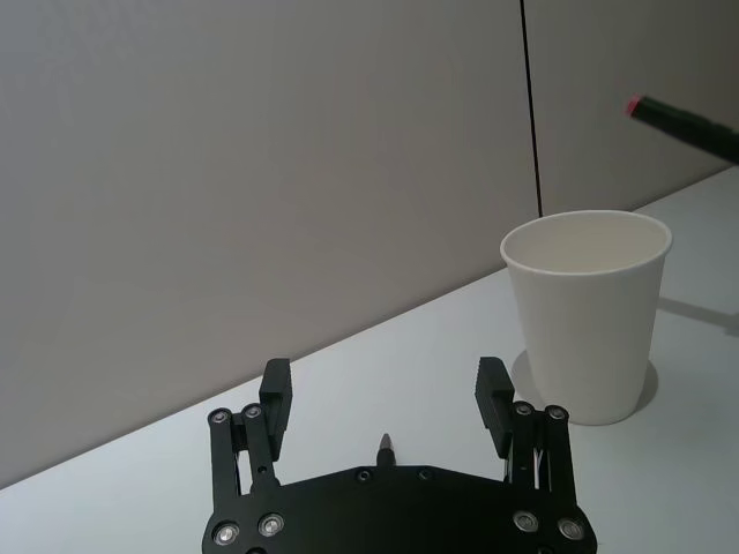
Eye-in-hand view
**Question:** What distance is the cup at pixel (x=586, y=317) from the camera at? A rough figure will do.
**Answer:** In camera coordinates, the cup at pixel (x=586, y=317) has a depth of 236 millimeters.

**Question:** What's the range from the camera to the point at (x=331, y=414)? A rough figure will do.
**Answer:** From the lens, the point at (x=331, y=414) is about 350 millimeters away.

**Question:** does the point at (x=304, y=216) exceed 170 millimeters in distance from the camera
(Y/N)
**Answer:** Y

**Question:** From the camera, how far is the point at (x=263, y=204)? A rough figure will do.
**Answer:** The point at (x=263, y=204) appears at a camera distance of 377 millimeters.

